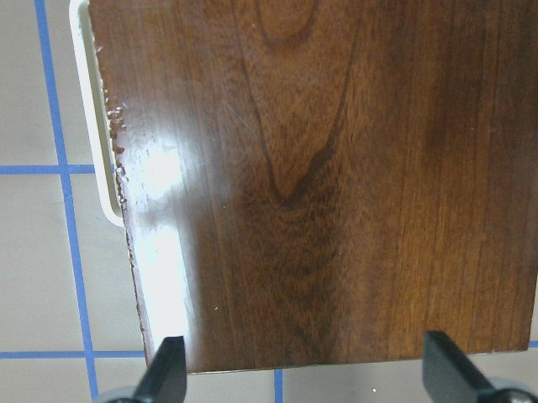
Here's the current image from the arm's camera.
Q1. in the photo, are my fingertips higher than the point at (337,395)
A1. yes

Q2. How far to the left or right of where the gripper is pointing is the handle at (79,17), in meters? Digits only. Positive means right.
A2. -0.141

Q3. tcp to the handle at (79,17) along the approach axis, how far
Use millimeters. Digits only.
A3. 117

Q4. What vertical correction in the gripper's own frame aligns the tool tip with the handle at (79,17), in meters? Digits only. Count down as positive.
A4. -0.169

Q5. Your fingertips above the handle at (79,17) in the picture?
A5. no

